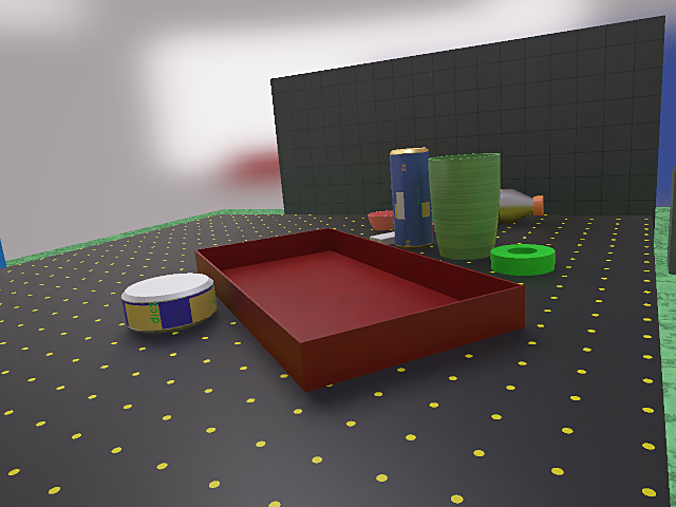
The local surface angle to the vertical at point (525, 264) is 0 deg.
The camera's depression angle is 13 deg.
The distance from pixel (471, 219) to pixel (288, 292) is 0.232 m.
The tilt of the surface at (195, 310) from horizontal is 90 deg.
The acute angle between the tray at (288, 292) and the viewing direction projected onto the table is 24 deg.
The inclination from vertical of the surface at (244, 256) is 0 deg.
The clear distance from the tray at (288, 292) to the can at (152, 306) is 0.010 m.
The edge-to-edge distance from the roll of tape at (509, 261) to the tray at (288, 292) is 0.092 m.
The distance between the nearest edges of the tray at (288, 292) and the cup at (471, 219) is 0.085 m.
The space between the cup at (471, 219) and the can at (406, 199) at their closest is 0.023 m.
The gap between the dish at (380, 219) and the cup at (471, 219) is 0.174 m.
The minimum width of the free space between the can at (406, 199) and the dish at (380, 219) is 0.101 m.
